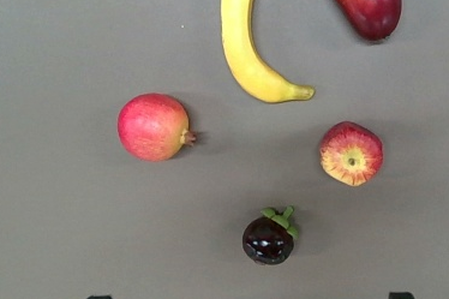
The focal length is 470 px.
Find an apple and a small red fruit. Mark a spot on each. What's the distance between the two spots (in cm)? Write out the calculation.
Apple: pixel (349, 148), depth ≈ 50.5 cm
Small red fruit: pixel (153, 123), depth ≈ 51.2 cm
Difference in the image plane ≈ 21.7 cm
Depth difference = 51.2 - 50.5 = 0.7 cm
Distance = √(difference in the image plane² + depth difference²) = √(21.7² + 0.7²) = 21.7 cm
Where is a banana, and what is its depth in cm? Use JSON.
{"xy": [253, 75], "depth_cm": 53.2}
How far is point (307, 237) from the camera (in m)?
0.597
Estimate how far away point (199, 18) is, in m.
0.543
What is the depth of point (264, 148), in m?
0.573
